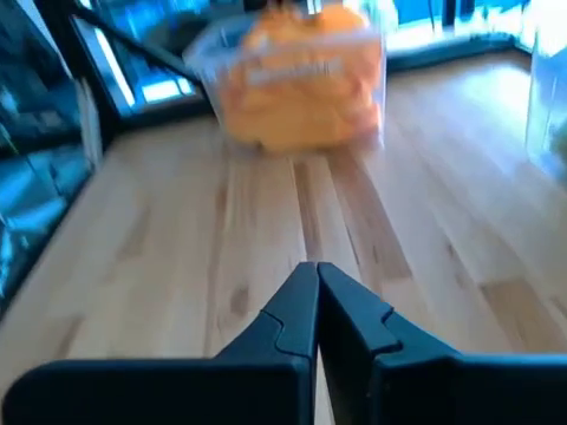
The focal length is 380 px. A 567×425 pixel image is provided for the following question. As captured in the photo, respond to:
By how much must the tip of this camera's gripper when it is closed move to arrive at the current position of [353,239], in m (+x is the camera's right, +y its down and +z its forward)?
(0.059, 0.007, 0.270)

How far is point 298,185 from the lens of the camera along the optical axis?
47.2 cm

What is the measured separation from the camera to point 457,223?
1.202ft

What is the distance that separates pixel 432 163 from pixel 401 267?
0.17 m

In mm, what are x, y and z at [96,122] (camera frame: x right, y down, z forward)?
(-322, -155, 657)

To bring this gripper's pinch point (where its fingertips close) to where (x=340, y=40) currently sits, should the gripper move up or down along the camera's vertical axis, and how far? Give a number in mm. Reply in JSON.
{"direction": "up", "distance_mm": 217}

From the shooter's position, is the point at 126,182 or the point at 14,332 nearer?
the point at 14,332

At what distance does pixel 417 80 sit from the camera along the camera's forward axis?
0.65m

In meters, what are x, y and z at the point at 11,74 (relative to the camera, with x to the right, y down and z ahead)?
(-0.544, -0.275, 0.761)

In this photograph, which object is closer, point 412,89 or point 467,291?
point 467,291

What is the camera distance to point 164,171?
571 mm

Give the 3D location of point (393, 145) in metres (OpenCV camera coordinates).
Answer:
(0.144, -0.087, 0.500)

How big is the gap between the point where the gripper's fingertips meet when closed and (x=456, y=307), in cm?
23.2

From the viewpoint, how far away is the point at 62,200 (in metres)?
0.56

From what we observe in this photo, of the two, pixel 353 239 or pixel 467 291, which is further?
pixel 353 239

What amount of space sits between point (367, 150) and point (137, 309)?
336 mm

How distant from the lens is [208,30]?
0.56 metres

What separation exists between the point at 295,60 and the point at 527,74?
384 mm

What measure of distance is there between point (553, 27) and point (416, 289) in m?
0.25

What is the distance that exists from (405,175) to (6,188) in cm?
63.0

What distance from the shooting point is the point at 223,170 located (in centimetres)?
53.9

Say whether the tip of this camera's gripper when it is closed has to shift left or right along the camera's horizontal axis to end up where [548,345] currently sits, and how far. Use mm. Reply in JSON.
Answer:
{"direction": "right", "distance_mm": 170}

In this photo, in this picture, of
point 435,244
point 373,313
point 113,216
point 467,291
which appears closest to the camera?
point 373,313

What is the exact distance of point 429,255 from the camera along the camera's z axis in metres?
0.34

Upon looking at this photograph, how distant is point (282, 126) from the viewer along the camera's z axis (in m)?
0.52

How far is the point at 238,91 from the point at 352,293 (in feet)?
1.46

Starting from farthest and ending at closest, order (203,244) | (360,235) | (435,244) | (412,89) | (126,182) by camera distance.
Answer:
(412,89), (126,182), (203,244), (360,235), (435,244)
